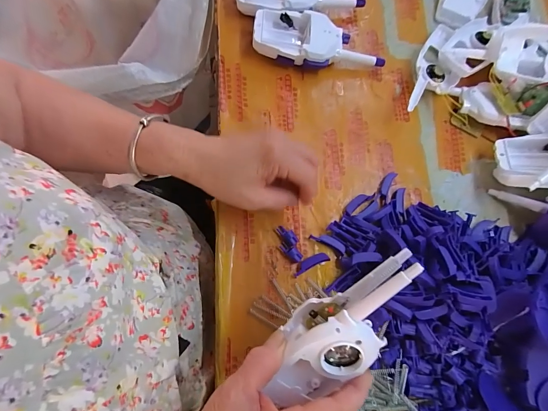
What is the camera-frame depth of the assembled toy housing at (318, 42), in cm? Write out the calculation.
Edges: (262, 55), (382, 58)
Actual size parallel to the image plane ≈ 15.3 cm
Size in the image = √((382 − 262)² + (58 − 55)²) = 120 px
Focal length ≈ 300 px
Distance from the camera = focal length × actual size ÷ size in the image = 300 × 15.3 ÷ 120 = 38.2 cm
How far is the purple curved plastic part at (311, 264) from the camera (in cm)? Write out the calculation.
Edges: (294, 274), (329, 257)
Actual size parallel to the image plane ≈ 4.4 cm
Size in the image = √((329 − 294)² + (274 − 257)²) = 39 px
Distance from the camera = focal length × actual size ÷ size in the image = 300 × 4.4 ÷ 39 = 33.8 cm
